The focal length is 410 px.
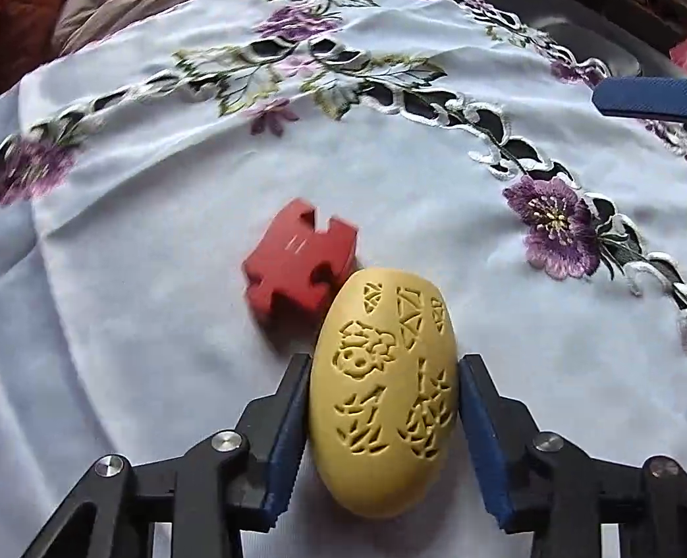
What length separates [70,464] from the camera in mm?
105

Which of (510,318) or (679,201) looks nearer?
(510,318)

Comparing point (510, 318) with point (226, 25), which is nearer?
point (510, 318)

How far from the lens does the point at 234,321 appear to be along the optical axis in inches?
5.49

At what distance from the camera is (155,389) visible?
12.3 centimetres

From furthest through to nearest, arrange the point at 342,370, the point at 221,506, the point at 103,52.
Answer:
the point at 103,52
the point at 342,370
the point at 221,506

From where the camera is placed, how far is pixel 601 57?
0.297 m

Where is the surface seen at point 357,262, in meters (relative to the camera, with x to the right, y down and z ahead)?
(0.005, -0.006, 0.155)

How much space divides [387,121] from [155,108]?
0.435ft

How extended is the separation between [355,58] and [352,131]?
7.6 centimetres

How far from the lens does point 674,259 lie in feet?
0.523

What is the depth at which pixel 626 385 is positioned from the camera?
0.126 meters

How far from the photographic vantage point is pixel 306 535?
101 mm

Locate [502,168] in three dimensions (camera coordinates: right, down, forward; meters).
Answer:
(0.079, -0.055, 0.187)

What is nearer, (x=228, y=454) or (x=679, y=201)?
(x=228, y=454)

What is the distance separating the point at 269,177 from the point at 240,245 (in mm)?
38

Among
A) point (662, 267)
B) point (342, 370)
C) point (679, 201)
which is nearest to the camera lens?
point (342, 370)

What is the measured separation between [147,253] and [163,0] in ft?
1.183

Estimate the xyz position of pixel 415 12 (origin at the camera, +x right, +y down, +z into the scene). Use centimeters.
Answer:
(5.5, -22.4, 28.5)

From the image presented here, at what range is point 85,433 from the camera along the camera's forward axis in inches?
4.39

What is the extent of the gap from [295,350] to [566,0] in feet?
1.844

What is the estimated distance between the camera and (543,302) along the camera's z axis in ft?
0.478

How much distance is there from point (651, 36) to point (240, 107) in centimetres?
254.3
